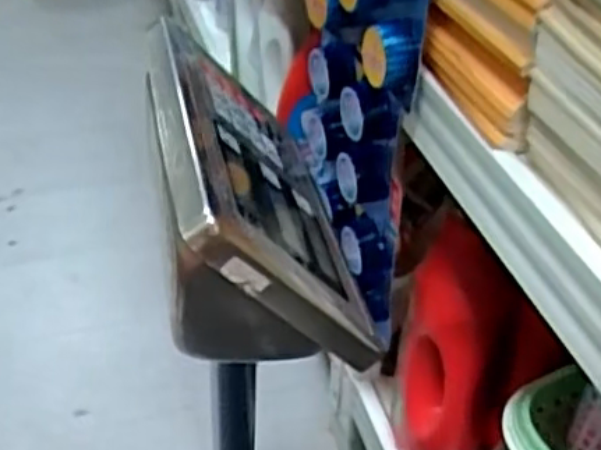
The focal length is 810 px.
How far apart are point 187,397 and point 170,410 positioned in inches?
1.49

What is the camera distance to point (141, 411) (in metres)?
1.219

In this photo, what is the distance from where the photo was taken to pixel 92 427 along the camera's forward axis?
1198 millimetres

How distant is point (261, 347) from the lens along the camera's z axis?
456 mm

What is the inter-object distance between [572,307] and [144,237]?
112.2 centimetres

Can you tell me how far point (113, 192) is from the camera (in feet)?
5.384

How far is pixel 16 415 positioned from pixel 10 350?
164mm

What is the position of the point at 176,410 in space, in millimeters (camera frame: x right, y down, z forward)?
(-190, 283, 1237)

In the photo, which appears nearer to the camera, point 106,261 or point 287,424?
point 287,424

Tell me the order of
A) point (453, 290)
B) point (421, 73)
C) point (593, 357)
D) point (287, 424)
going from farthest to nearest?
point (287, 424) → point (453, 290) → point (421, 73) → point (593, 357)

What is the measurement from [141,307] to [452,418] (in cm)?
72.2

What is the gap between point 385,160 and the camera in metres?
0.780

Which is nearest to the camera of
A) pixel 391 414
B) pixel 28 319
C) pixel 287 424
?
pixel 391 414

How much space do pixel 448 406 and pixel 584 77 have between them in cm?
45.0

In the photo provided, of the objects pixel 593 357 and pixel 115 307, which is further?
pixel 115 307

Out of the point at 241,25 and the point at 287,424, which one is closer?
the point at 287,424

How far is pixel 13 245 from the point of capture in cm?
148.4

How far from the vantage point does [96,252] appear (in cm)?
152.2

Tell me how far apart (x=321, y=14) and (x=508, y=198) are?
314 mm

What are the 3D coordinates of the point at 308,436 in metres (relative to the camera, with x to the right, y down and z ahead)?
(0.012, 0.324, 1.250)

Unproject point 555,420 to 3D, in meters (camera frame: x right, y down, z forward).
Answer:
(0.216, 0.166, 0.708)

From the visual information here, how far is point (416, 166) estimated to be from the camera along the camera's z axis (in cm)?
101.3

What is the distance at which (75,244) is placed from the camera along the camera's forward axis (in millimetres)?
1522
